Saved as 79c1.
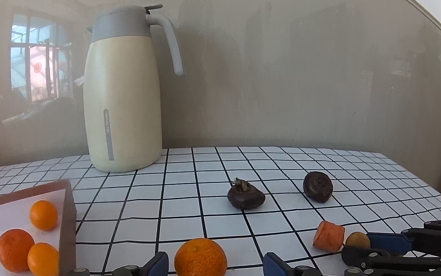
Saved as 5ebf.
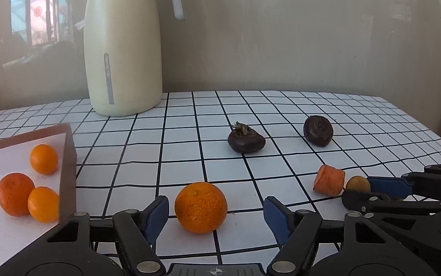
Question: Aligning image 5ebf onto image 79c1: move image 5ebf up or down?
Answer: down

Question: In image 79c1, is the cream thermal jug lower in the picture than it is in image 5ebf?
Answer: yes

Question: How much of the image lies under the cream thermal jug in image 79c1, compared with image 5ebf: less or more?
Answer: less

